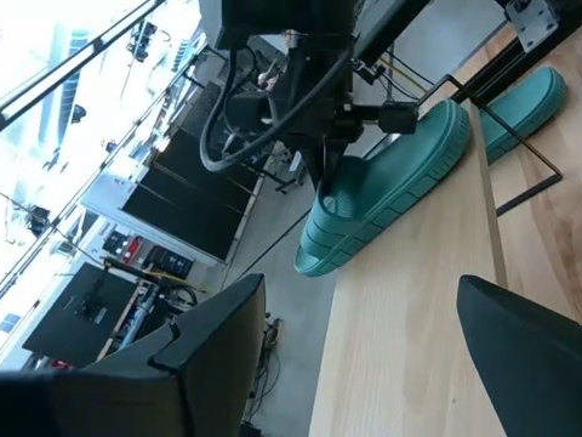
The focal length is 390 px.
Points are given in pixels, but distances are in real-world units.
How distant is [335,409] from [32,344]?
120.15 inches

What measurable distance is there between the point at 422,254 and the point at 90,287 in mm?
3113

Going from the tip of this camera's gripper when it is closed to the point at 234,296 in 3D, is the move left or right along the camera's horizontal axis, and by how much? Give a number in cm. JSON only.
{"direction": "left", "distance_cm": 3.3}

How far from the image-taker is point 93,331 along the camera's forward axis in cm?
291.2

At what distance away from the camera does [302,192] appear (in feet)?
14.537

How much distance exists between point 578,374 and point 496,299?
0.085 ft

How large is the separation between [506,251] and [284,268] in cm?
340.4

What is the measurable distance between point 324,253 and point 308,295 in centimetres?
264.1

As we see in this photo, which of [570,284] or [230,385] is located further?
[570,284]

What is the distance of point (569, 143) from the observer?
422 millimetres

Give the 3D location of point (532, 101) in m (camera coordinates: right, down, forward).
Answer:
(0.302, -0.147, 0.464)

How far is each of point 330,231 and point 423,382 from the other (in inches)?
7.53

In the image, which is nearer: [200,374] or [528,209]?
[200,374]

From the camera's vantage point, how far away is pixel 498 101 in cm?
53.5

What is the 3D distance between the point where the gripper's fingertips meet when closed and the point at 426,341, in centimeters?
18.0

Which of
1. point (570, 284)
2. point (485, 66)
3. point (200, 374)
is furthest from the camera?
point (485, 66)

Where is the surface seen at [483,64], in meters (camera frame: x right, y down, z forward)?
(0.332, -0.265, 0.650)

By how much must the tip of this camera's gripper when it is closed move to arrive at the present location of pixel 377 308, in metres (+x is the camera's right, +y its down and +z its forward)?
(0.055, 0.058, 0.225)

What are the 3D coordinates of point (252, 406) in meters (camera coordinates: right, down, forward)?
(-0.276, 1.381, 2.904)

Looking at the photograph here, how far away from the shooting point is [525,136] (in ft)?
1.575

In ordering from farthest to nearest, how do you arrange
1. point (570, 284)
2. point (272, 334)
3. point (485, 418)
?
point (272, 334) > point (570, 284) > point (485, 418)

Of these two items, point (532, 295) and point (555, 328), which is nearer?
point (555, 328)

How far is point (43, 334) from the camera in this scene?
2770 mm

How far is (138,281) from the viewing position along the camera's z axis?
3123 mm

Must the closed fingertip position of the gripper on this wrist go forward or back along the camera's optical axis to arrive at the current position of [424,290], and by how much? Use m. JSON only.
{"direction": "forward", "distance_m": 0.181}

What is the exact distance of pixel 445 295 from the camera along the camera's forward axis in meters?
0.267

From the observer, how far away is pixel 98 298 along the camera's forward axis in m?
2.977
